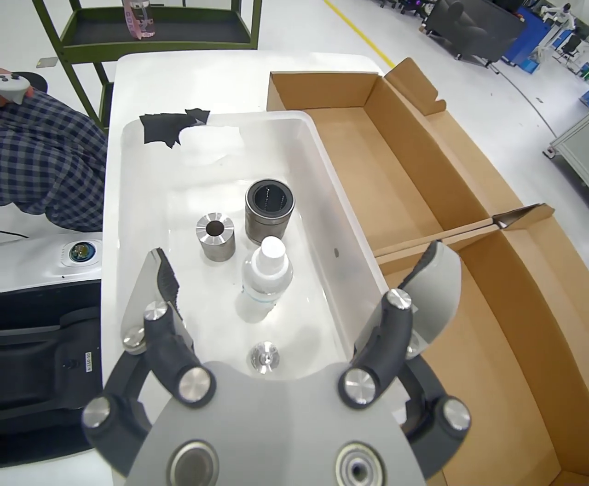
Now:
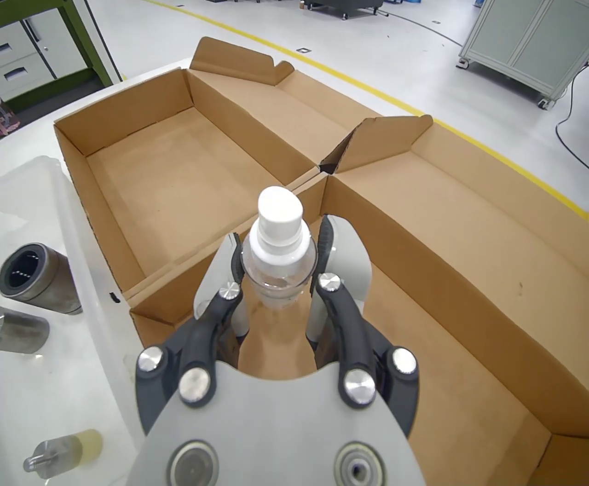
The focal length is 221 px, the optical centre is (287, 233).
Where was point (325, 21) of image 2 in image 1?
[437, 53]
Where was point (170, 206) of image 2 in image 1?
hidden
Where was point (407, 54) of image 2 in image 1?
[502, 120]
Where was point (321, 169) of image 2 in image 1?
[493, 222]
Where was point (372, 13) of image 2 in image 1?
[485, 64]
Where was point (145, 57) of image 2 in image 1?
[262, 16]
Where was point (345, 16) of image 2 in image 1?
[458, 57]
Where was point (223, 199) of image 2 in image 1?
[384, 204]
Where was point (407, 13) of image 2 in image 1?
[516, 79]
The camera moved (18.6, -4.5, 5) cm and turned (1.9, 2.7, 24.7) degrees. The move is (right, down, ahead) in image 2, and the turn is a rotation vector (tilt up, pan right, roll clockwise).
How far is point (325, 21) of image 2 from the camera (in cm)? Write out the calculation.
In image 1: (437, 53)
Lens distortion: too large to triangulate
Estimated depth ≈ 252.6 cm
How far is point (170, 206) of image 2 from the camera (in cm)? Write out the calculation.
In image 1: hidden, so can't triangulate
Estimated depth ≈ 28.4 cm
